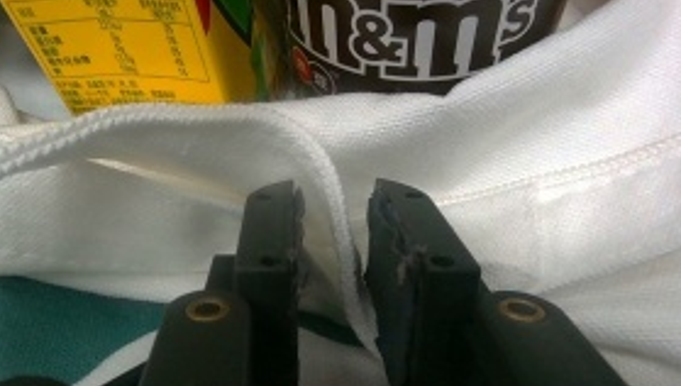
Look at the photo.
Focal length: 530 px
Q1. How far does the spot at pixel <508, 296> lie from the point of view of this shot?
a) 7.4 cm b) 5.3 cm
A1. a)

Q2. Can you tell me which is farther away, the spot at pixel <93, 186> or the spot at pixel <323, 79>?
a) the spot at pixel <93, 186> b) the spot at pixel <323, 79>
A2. b)

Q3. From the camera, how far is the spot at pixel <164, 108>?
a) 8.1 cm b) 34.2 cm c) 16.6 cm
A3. a)

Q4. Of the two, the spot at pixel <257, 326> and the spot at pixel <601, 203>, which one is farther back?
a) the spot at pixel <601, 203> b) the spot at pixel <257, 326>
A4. a)

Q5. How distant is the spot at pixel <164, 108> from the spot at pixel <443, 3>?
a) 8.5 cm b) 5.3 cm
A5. b)

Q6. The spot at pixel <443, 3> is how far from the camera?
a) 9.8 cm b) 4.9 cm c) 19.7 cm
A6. a)

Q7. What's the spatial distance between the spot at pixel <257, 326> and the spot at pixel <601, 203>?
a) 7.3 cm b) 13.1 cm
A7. a)

